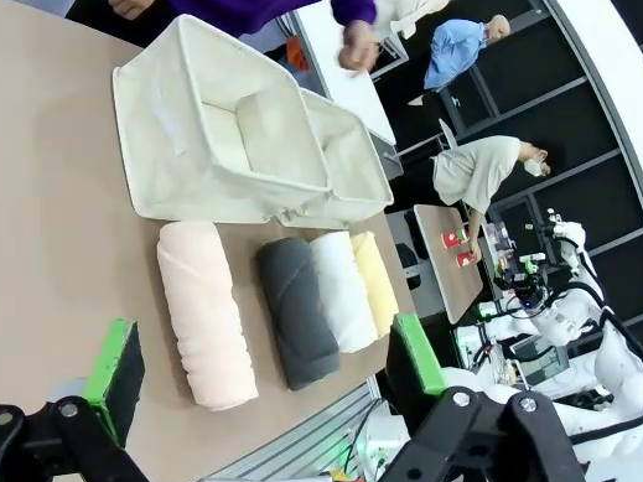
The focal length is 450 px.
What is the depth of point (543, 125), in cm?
398.0
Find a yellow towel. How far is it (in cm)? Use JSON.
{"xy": [382, 301], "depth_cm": 88.7}
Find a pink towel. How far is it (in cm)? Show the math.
Location: (192, 262)
Edges: (183, 222), (227, 407)
Span in the image = sqrt((227 - 183)^2 + (407 - 222)^2) = 190 px
Actual span: about 21.5 cm
Depth = focal length * actual span / span in the image = 450 * 21.5 / 190 = 50.9 cm
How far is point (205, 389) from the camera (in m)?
0.458
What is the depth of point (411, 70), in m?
3.797
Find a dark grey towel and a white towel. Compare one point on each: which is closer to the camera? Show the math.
Dark grey towel: at (305, 340), depth: about 60.5 cm
White towel: at (341, 284), depth: about 74.4 cm
Depths: 60.5 < 74.4
Closer to the camera: dark grey towel
